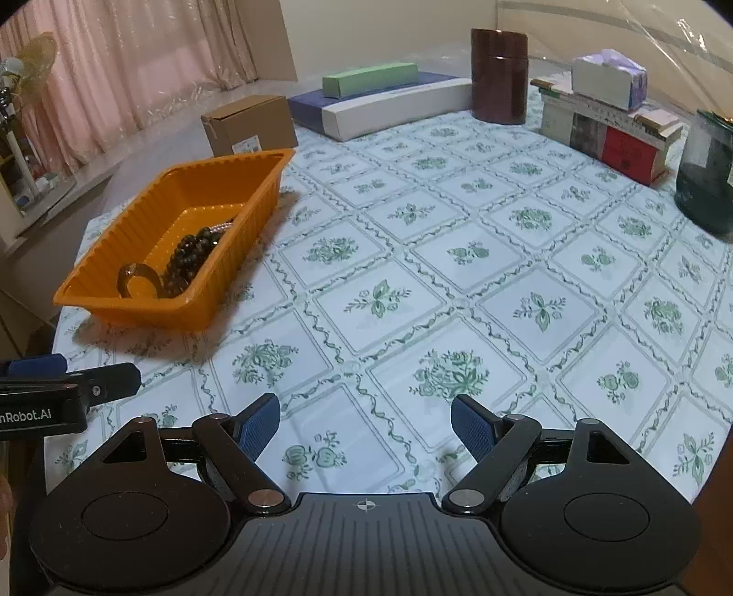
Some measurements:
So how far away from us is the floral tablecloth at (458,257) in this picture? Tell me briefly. 29.3 centimetres, roughly.
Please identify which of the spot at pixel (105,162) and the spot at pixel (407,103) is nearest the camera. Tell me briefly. Should be the spot at pixel (407,103).
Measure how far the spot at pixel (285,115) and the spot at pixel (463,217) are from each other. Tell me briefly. 37.5 centimetres
